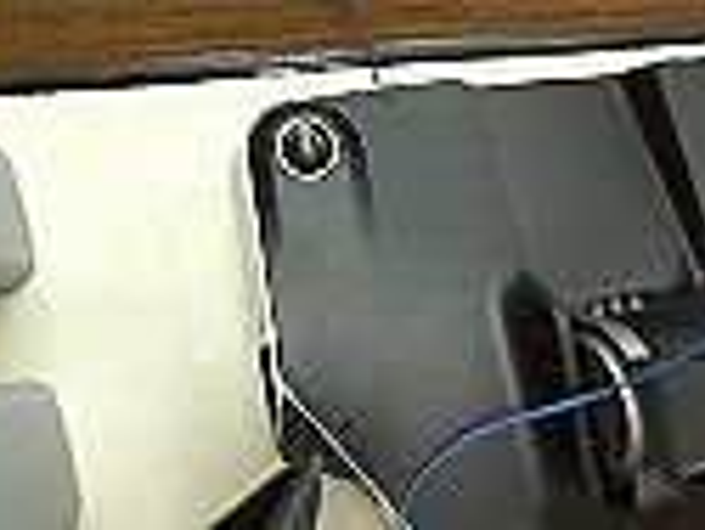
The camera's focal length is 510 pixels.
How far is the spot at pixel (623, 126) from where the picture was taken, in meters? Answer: ~0.522 m.
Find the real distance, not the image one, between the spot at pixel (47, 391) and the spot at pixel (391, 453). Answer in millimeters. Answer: ~469 mm.
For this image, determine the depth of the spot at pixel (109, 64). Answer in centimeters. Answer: ~71.5 cm.
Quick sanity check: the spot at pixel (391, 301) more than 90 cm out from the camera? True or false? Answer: False.
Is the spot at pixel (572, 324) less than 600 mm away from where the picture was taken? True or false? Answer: True.
